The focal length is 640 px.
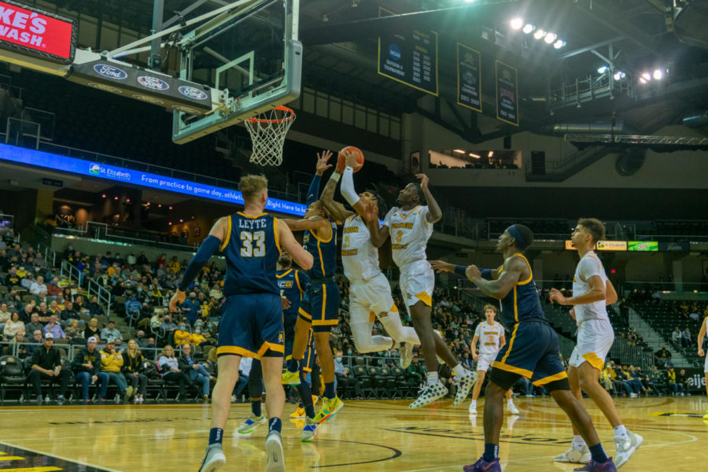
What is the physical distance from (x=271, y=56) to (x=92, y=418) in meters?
5.56

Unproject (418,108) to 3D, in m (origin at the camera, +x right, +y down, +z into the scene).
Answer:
(3.73, -7.31, 36.94)

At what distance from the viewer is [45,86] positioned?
80.7ft

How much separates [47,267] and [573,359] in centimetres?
1783

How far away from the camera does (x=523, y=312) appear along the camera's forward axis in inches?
193

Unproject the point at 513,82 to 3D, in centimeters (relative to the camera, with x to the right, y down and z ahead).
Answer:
(610, -586, 2459)

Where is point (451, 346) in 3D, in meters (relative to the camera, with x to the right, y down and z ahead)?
(3.17, 3.58, 20.81)

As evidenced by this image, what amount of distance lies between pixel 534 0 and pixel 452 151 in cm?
1824

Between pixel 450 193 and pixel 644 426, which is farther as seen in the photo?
pixel 450 193

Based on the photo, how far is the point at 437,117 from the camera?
3625cm

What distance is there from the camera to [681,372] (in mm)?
26828

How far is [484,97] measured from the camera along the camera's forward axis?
32844mm

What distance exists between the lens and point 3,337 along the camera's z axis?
12758mm

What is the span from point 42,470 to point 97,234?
65.2ft

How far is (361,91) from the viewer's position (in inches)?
1378

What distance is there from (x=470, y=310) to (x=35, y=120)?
20692mm

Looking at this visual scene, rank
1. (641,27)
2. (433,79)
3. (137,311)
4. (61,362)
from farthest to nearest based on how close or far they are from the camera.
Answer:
1. (641,27)
2. (433,79)
3. (137,311)
4. (61,362)

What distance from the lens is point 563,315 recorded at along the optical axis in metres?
32.4

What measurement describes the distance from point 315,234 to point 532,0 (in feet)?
51.3

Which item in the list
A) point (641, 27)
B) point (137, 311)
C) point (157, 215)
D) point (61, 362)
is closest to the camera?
point (61, 362)

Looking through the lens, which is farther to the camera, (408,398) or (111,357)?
(408,398)

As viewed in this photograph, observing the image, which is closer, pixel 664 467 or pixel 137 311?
pixel 664 467

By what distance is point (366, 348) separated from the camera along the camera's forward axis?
23.0 feet
